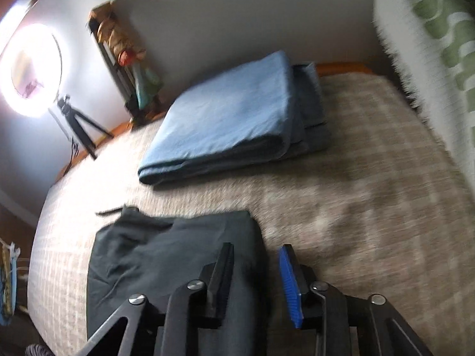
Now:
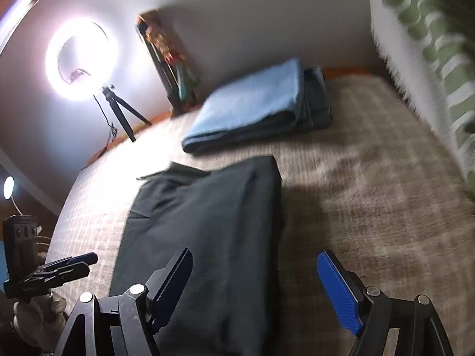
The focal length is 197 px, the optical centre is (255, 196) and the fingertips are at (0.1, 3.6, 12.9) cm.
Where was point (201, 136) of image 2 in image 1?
[158, 165]
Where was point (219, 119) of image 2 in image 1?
[181, 141]
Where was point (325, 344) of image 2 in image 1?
out of view
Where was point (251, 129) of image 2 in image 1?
[222, 157]
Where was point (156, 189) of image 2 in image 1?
[109, 247]
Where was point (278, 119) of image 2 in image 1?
[258, 145]
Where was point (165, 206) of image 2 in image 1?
[121, 273]
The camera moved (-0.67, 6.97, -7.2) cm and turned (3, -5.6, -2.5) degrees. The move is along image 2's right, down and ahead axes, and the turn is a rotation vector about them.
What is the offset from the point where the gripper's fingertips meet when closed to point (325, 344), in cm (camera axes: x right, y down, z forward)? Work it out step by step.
Same point in image 1: out of view, so can't triangulate
Depth ~ 13.3 cm
Right of the camera ~ 6.3 cm
Down from the camera ~ 13.4 cm
From the fingertips = (right, down, depth) - fingertips = (6.3, 13.4, 13.3) - (0.1, 3.6, 12.9) = (6.2, 9.8, 0.4) cm
Would the fingertips close on that exact spot? no
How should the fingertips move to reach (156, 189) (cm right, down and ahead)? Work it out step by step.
Same point in image 1: (109, 247)
Lens distortion: too large to triangulate
Depth ~ 26.4 cm
Right of the camera ~ -14.7 cm
Down from the camera ~ -1.0 cm
From the fingertips = (right, down, depth) - fingertips = (-14.7, -1.0, 26.4) - (0.1, 3.6, 12.9) = (-14.8, -4.6, 13.5) cm
Would the fingertips close on that exact spot? no
